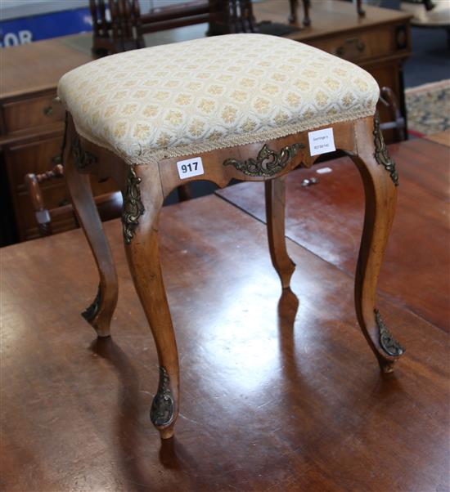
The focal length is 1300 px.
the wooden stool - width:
0.45 m.
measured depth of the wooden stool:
1.80 m.
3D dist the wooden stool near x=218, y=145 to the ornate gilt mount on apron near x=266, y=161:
0.08 m.
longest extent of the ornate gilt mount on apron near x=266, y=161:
0.12 m.
